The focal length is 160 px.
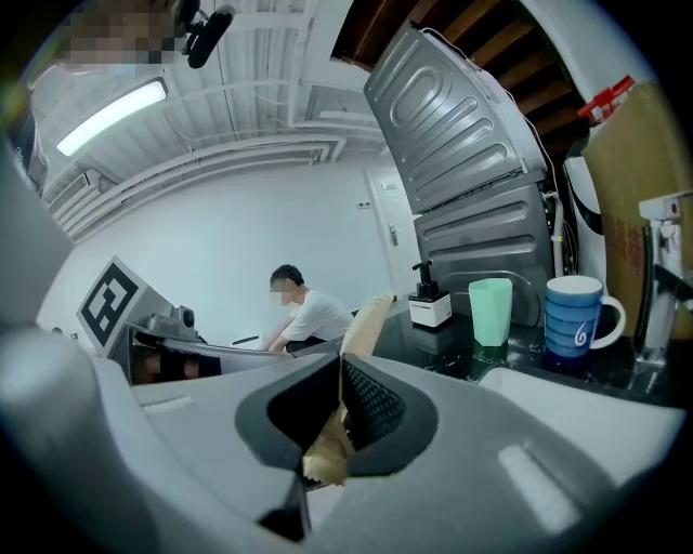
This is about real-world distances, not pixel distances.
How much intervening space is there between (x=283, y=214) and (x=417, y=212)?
1.660 m

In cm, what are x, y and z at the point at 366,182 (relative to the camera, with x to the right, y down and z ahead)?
(32.3, -135.5, 223.1)

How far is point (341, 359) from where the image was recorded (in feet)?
0.328

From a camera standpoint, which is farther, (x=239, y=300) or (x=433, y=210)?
(x=239, y=300)

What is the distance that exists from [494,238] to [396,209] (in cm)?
220.3

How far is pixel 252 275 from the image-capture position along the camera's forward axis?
1726 mm

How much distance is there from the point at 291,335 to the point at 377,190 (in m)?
2.260

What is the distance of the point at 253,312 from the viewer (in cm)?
171.2

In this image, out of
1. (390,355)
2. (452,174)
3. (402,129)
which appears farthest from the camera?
(402,129)

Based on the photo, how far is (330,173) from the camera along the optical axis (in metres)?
2.060

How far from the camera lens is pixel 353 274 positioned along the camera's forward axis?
2098 mm

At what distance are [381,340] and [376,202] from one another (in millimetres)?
2298

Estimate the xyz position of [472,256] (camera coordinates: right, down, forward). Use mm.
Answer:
(438, -57, 477)

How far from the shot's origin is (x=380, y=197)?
7.518 ft

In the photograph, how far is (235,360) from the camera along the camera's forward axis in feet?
0.310

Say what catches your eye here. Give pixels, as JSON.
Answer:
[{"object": "tan box", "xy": [367, 324]}]

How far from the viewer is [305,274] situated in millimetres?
1912

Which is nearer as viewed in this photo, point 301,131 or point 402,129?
point 402,129
